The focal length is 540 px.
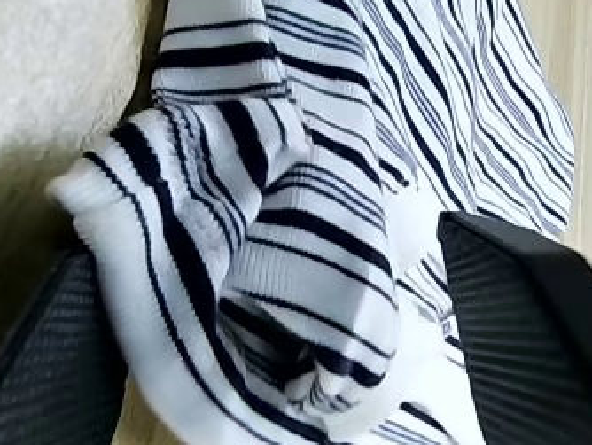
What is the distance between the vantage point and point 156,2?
10.9 centimetres

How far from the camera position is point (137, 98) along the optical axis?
0.10 metres

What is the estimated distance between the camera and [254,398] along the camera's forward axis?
4.05 inches

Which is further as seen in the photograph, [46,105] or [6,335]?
[46,105]

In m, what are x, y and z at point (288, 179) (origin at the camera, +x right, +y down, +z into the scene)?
(-0.002, -0.008, 0.103)

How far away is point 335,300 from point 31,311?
54 mm

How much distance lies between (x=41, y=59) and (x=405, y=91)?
0.367ft

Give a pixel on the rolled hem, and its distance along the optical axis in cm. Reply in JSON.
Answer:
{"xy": [270, 249], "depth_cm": 10.2}

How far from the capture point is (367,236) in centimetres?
10.7

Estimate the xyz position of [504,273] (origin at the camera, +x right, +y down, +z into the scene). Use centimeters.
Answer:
(2.9, 0.7, 7.4)

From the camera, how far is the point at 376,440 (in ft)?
0.47

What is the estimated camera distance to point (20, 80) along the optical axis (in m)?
0.09

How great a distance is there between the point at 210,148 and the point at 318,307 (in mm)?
35

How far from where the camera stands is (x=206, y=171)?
0.09m

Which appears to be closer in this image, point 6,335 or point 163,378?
point 6,335

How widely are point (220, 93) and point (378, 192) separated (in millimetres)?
38

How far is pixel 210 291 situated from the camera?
3.52 inches
